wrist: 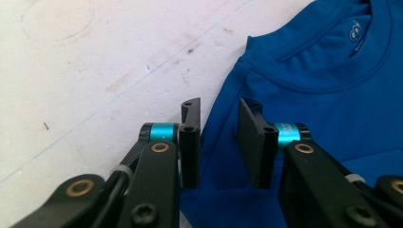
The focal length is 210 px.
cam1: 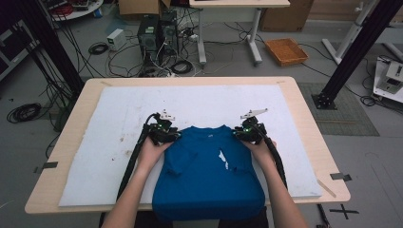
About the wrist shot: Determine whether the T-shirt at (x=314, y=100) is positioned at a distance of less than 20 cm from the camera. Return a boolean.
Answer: true
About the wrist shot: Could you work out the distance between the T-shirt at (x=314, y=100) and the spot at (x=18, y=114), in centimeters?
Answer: ~16.9 cm
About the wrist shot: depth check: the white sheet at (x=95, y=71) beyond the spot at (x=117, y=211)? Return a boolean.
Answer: true
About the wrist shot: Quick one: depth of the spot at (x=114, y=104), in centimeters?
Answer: ~11.9 cm
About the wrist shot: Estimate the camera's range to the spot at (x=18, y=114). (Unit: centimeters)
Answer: ~11.6 cm
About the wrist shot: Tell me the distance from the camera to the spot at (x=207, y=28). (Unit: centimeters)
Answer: ~14.6 cm
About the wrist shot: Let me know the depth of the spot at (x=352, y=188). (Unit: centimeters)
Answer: ~5.4 cm
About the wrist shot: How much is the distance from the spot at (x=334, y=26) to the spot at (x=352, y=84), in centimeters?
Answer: ~4.7 cm
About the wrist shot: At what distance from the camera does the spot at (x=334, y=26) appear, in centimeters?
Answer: ~14.2 cm
